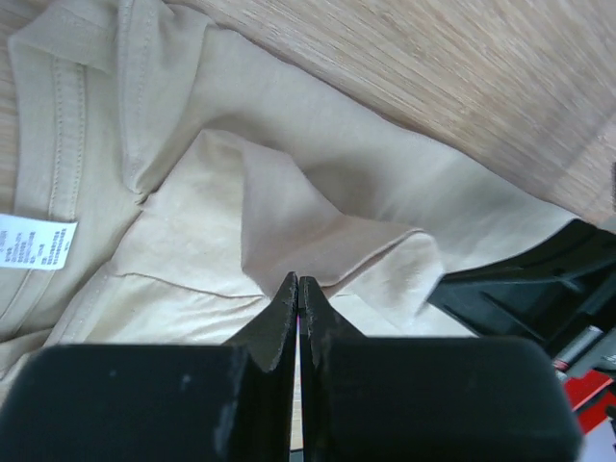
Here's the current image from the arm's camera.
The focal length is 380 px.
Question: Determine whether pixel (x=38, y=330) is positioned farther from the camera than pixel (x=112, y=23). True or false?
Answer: True

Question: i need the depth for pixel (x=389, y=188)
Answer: The depth is 27 centimetres.

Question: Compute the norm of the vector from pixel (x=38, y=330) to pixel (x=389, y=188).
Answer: Straight line: 24 centimetres.

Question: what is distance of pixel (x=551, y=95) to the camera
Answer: Close to 28 centimetres.

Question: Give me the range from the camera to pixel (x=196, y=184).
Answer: It's 21 centimetres away.

